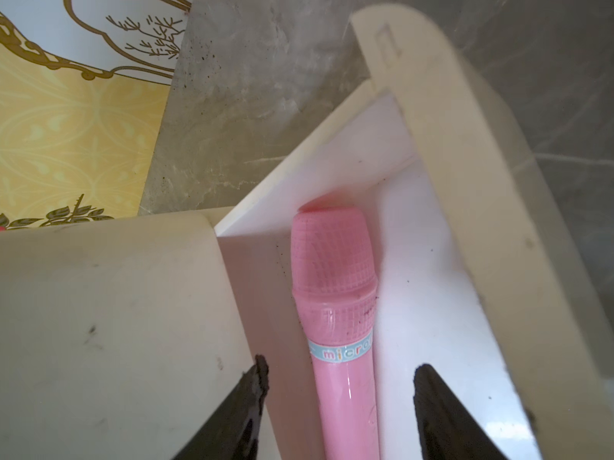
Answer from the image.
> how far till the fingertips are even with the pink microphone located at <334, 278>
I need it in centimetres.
4.7 cm
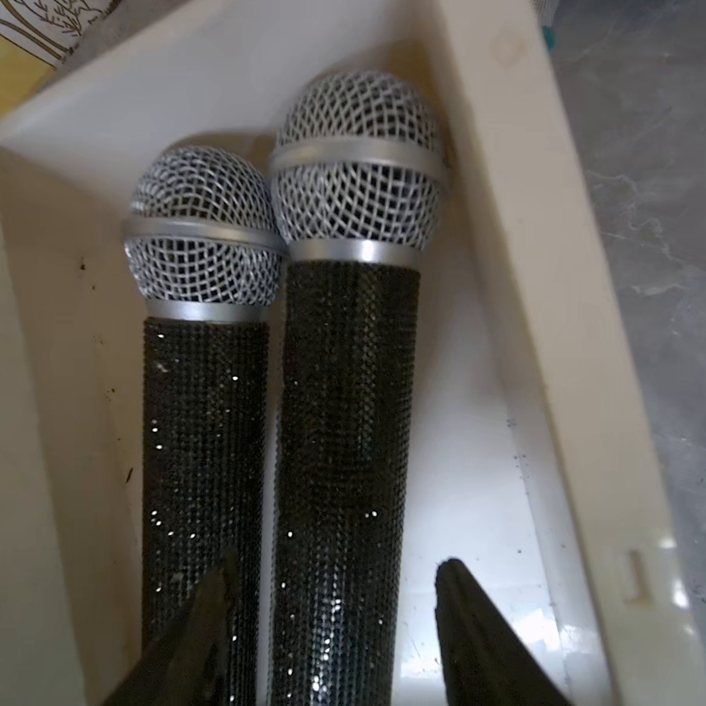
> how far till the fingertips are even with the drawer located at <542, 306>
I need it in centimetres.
0.9 cm
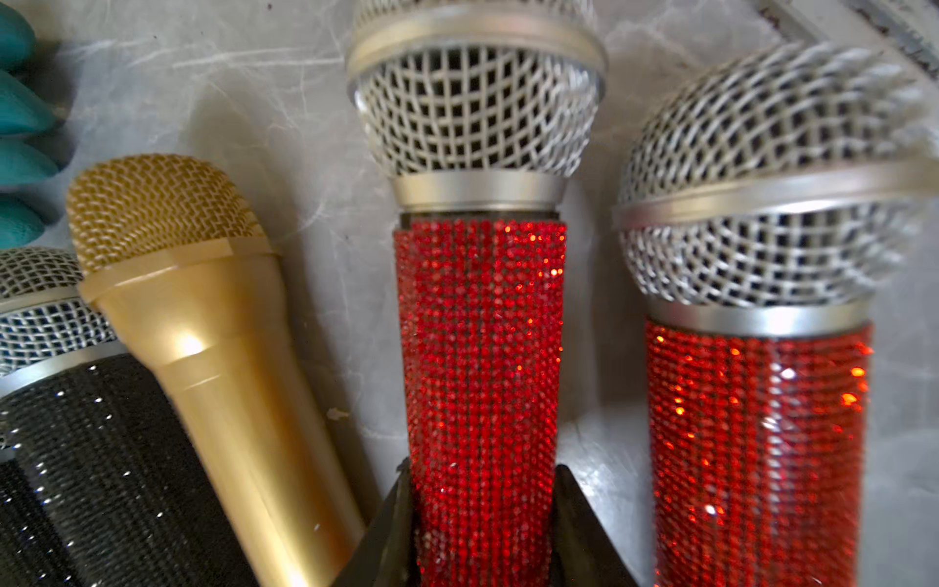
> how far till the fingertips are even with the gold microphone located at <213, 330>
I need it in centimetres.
1.7 cm
